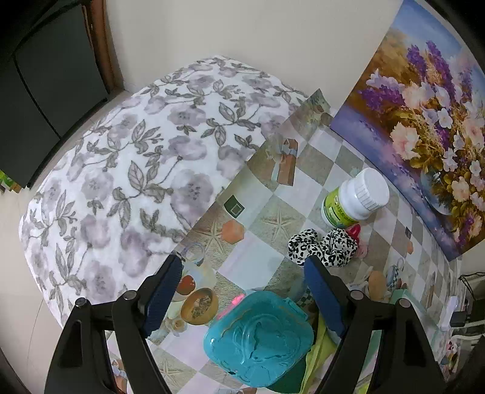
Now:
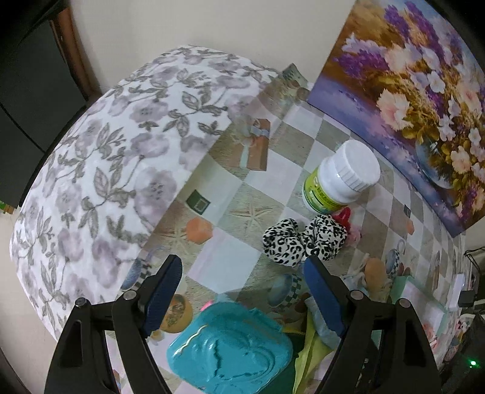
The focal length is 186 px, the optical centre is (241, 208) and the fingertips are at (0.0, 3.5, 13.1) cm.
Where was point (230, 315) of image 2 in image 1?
[269, 301]
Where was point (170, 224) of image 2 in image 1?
[208, 224]
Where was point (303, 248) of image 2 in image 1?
[322, 254]
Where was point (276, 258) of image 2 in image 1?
[299, 261]
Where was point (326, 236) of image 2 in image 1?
[340, 246]
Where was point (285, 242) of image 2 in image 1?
[307, 248]
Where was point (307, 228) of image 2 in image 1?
[325, 239]
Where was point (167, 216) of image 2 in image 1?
[207, 216]
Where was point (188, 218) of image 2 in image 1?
[225, 220]
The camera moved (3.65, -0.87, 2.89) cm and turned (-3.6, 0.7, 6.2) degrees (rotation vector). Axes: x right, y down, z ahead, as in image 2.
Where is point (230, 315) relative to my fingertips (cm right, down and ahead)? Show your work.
Match in image 1: (269, 301)
Lens distortion: too large to triangulate
Depth by eye ≈ 11.2 cm
Right of the camera ≈ -0.7 cm
Down from the camera ≈ 7.3 cm
Offset = (right, down, depth) - fingertips = (-0.7, 7.3, 11.2) - (0.0, 3.5, 13.1) = (-0.7, 3.8, -1.9) cm
If I closed now, would that point be between the fingertips? no
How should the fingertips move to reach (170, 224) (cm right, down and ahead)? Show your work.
Match in image 1: (208, 224)
Lens distortion: too large to triangulate
Depth by eye ≈ 19.3 cm
Right of the camera ≈ -7.8 cm
Down from the camera ≈ 1.8 cm
Offset = (right, down, depth) - fingertips = (-7.8, 1.8, 19.3) - (0.0, 3.5, 13.1) = (-7.8, -1.7, 6.2) cm
If I closed now, would that point be between the fingertips? no
